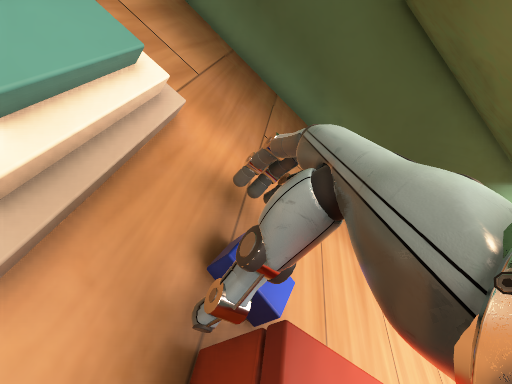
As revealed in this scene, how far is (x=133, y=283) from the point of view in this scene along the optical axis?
0.16 m

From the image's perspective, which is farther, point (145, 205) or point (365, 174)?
point (145, 205)

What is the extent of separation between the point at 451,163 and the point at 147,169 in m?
0.69

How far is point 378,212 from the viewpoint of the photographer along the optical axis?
70 millimetres

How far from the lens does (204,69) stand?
390 mm

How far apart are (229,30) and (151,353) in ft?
1.83

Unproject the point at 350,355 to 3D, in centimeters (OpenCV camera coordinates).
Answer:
(9.6, 16.6, 26.1)

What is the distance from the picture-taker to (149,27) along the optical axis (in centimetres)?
34.5

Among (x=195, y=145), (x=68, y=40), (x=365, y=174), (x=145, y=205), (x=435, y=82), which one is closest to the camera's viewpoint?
(x=365, y=174)

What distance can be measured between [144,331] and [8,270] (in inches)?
2.88

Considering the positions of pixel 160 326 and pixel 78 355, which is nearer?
pixel 78 355

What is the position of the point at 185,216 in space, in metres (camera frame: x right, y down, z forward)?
(-0.059, 0.020, 0.213)

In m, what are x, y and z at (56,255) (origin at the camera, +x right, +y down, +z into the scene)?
(-0.108, 0.034, 0.139)

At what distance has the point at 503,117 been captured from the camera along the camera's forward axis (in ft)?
1.38

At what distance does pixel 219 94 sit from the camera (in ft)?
1.24

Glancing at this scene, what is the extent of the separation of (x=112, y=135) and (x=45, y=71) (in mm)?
59

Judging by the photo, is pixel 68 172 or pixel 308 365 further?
pixel 68 172

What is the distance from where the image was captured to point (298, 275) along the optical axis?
0.899 feet

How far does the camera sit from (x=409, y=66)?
50.5 cm

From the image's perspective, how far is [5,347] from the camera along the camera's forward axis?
0.11 metres

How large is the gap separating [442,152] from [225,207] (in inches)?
23.19

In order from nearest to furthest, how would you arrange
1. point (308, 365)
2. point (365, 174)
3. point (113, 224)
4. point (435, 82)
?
point (365, 174)
point (308, 365)
point (113, 224)
point (435, 82)

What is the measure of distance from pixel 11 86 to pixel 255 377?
160 mm
